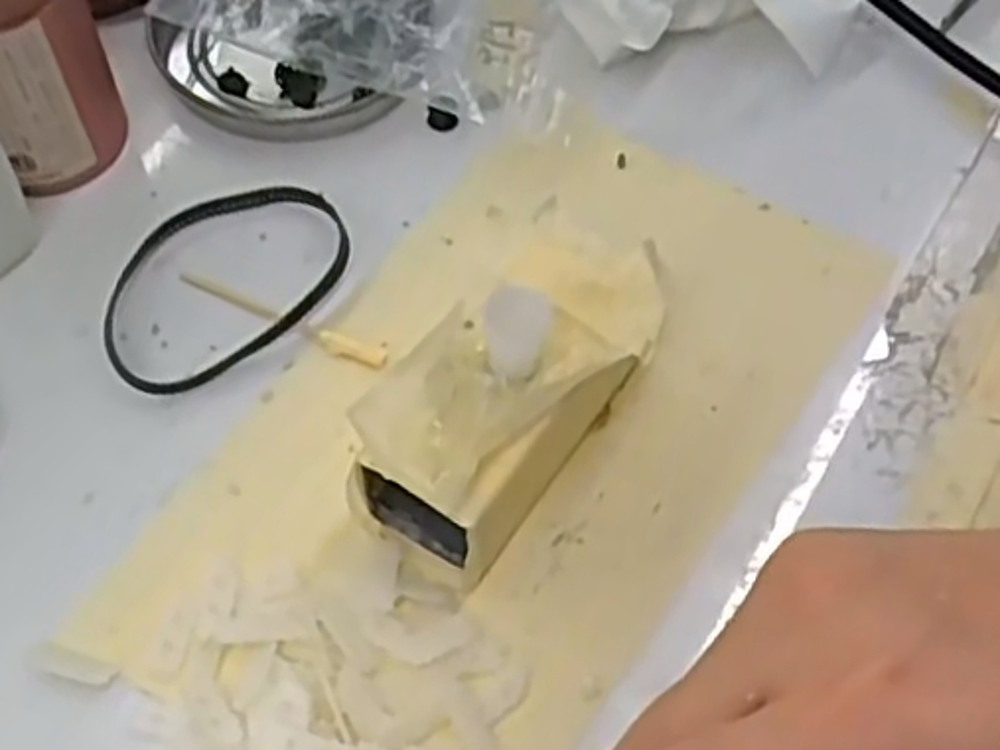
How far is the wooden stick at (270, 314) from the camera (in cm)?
30.0
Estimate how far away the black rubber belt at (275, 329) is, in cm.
30.4
